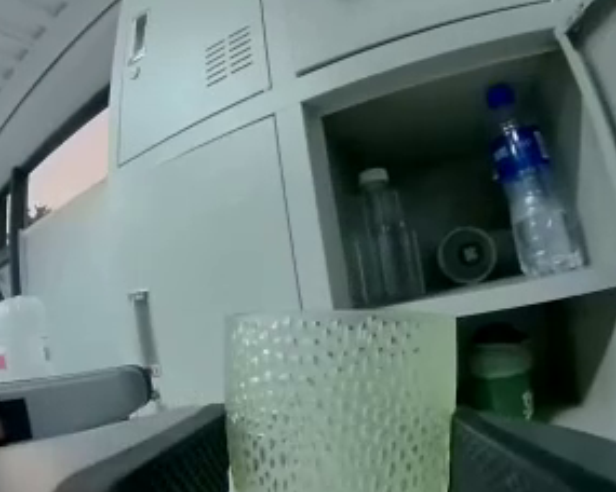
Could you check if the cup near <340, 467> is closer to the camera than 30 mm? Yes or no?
no
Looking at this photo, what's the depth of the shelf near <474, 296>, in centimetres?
Measured from the camera, the shelf near <474, 296> is 26.9 cm away.
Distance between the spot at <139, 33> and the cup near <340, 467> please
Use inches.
Between the spot at <139, 33> and the cup near <340, 467>, the distance is 23.8 in.
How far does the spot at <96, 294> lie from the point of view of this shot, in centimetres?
Along the camera's viewing axis, the spot at <96, 294> is 159.3 cm out.
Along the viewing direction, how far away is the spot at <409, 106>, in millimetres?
The spot at <409, 106> appears at a camera distance of 375 mm.
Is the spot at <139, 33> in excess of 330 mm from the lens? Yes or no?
yes
